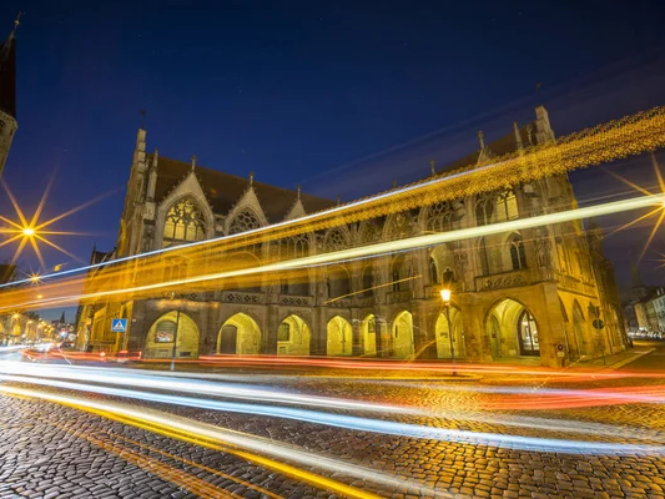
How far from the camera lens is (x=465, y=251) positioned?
72.3ft

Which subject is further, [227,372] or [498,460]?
[227,372]

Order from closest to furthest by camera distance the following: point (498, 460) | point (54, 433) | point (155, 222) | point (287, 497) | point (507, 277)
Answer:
point (287, 497)
point (498, 460)
point (54, 433)
point (507, 277)
point (155, 222)

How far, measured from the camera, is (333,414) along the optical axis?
24.9ft

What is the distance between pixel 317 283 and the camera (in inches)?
1144

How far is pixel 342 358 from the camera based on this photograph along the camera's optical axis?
25.2m

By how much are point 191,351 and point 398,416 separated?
22102 millimetres

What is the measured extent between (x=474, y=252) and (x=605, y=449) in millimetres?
18243

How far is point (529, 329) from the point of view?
25.4 metres

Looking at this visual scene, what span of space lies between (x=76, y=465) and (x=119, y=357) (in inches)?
758

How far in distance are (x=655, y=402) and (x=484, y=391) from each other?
4117 millimetres

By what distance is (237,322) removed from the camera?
2842 cm

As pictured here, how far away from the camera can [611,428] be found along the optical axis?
610 cm

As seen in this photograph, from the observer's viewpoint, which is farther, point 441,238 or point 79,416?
point 441,238

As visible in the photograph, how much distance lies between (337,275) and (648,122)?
23106 mm

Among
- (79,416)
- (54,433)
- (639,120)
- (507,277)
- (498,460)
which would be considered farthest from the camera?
(507,277)

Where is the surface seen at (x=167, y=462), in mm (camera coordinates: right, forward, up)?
(-2209, 4751, -2865)

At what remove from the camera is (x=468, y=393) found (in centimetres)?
1023

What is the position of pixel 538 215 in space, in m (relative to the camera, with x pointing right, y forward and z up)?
(11.98, 19.58, 1.99)

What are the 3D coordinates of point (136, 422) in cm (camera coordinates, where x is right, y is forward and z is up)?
(-387, 702, -343)

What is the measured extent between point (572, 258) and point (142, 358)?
94.2 feet

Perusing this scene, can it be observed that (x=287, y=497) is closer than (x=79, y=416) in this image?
Yes

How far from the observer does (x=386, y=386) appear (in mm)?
12108
